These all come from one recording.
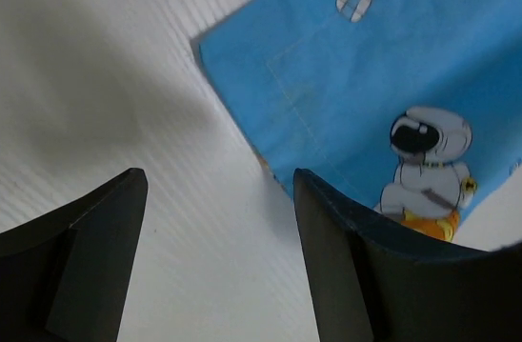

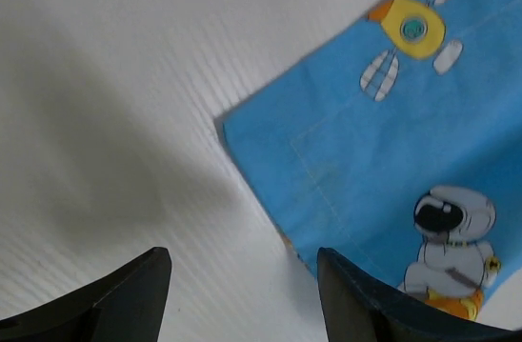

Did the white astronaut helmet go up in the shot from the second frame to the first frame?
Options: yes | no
yes

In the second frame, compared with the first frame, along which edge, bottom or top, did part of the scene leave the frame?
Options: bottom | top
bottom

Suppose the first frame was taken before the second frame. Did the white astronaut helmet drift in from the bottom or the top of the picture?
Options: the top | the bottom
the top

